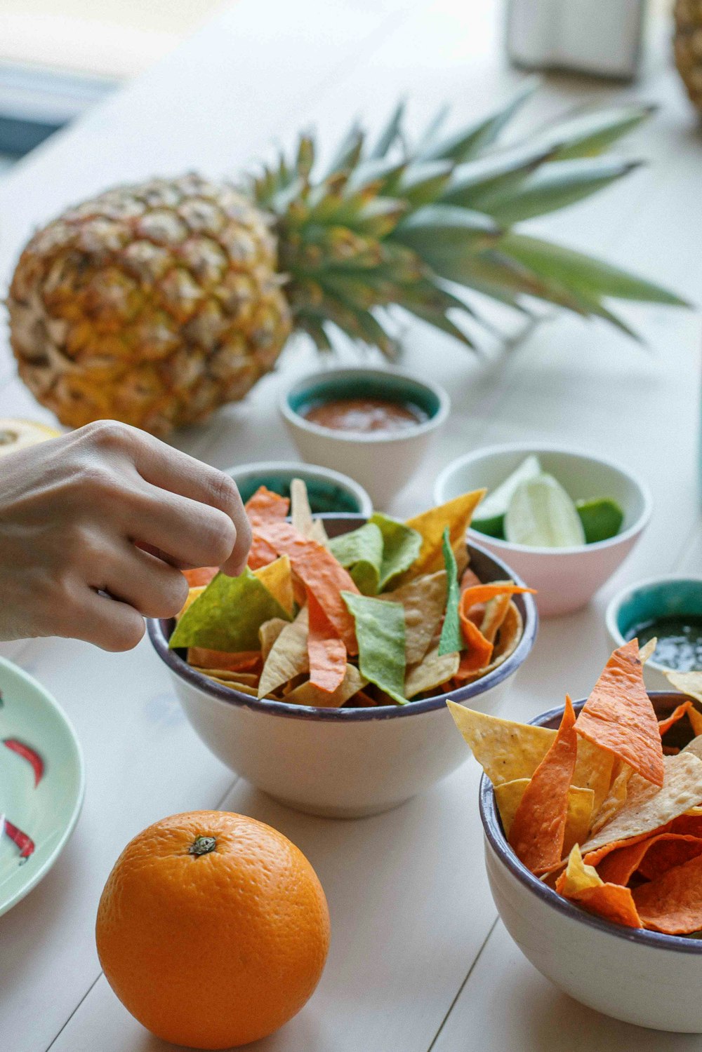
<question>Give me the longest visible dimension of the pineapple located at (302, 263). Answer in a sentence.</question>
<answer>The longest visible dimension of the pineapple located at (302, 263) is 362 mm.</answer>
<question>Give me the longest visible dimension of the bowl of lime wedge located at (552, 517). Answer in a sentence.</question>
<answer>The longest visible dimension of the bowl of lime wedge located at (552, 517) is 96 mm.</answer>
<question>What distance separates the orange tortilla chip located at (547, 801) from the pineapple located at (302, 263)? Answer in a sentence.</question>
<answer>Between the orange tortilla chip located at (547, 801) and the pineapple located at (302, 263), the distance is 485 mm.</answer>
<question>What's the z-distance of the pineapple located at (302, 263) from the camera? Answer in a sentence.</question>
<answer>The pineapple located at (302, 263) has a depth from the camera of 1000 mm.</answer>
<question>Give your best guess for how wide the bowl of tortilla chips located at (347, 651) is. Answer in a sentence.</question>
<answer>Side to side, the width of the bowl of tortilla chips located at (347, 651) is about 140 mm.</answer>
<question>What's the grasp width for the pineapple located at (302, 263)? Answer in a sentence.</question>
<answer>Measured across, the pineapple located at (302, 263) comes to 110 mm.</answer>
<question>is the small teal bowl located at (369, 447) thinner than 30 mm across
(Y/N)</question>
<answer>N</answer>
